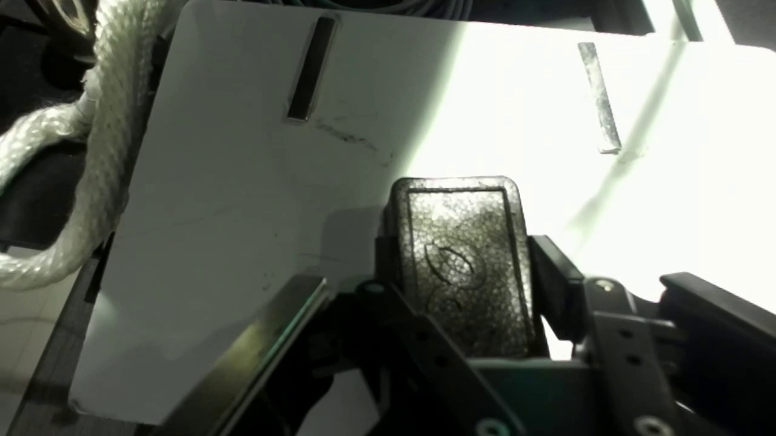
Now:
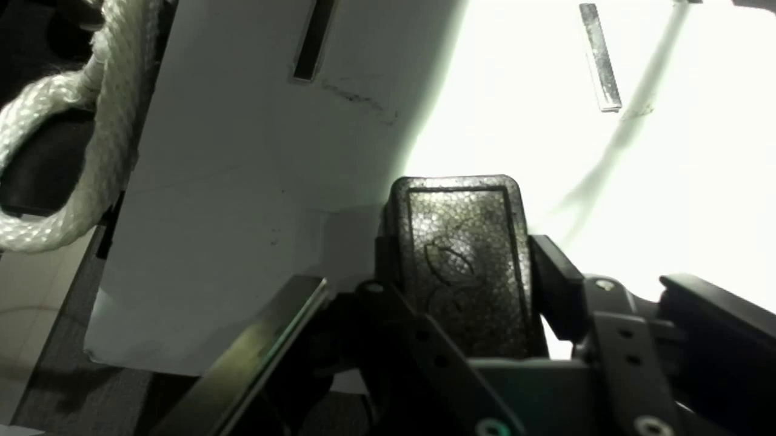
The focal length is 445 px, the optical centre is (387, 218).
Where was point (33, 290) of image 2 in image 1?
[30, 301]
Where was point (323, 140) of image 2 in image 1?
[317, 182]
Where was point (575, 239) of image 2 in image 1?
hidden
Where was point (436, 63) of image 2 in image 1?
[432, 103]
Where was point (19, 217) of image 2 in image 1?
[8, 252]
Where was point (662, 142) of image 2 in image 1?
[662, 186]
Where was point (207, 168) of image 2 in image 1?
[198, 211]
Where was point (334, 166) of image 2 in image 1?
[327, 209]
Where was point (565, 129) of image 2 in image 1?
[563, 171]
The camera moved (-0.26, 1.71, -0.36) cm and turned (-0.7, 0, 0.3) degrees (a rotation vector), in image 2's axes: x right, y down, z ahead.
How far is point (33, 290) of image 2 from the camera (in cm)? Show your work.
Match in image 1: (30, 301)
Lens distortion: small
Corrected for the turn = (30, 301) rotated by (0.7, 0, -0.3) degrees = (31, 297)
Disparity in y = 297 - 290 = 7 px, too small to triangulate
Depth ≈ 111.5 cm
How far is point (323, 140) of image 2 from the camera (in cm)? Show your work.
Match in image 1: (317, 182)
Lens distortion: small
Corrected for the turn = (317, 182) rotated by (0.7, 0, -0.3) degrees = (317, 177)
Disparity in y = 177 - 140 = 37 px
Pixels from centre = 177 - 218 = -41 px
Depth = (focal length × move down - pixels from centre × move ahead) / disparity = (445 × 1.71 - (-41) × (-0.36)) / 37 = (760.95 - 14.76) / 37 = 746.19 / 37 = 20.2 cm
